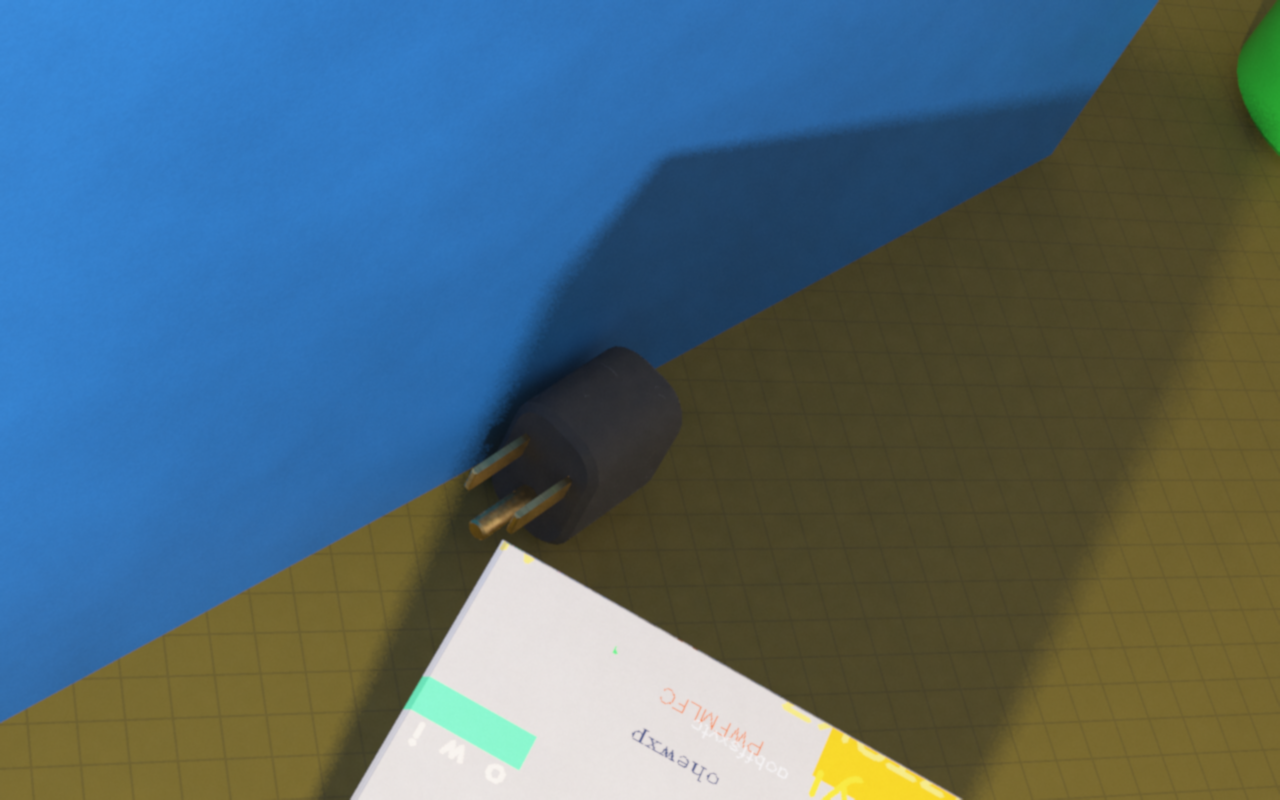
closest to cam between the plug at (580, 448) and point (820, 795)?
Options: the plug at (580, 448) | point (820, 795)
point (820, 795)

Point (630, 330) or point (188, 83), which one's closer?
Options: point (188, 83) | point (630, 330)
point (188, 83)

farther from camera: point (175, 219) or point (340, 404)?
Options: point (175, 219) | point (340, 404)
point (340, 404)

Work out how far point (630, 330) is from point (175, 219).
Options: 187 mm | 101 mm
187 mm

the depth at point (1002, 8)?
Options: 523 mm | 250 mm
523 mm

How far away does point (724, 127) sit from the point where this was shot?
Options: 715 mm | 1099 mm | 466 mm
466 mm

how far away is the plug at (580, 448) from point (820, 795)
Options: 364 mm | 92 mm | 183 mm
183 mm

